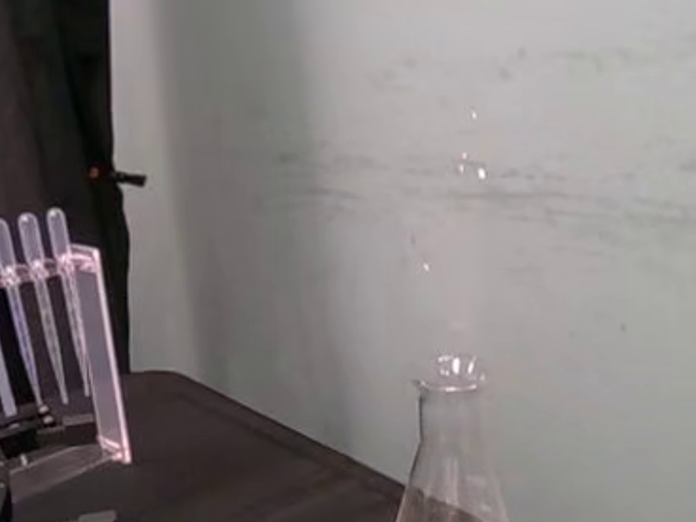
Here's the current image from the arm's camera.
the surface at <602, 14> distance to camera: 68.6 centimeters
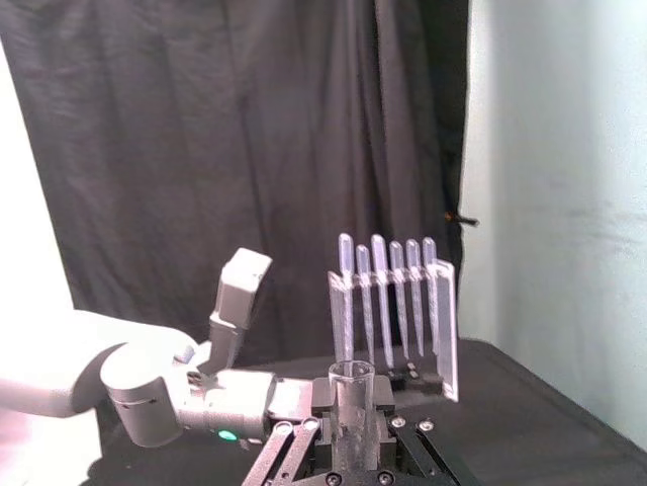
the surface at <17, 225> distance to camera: 120.2 centimeters
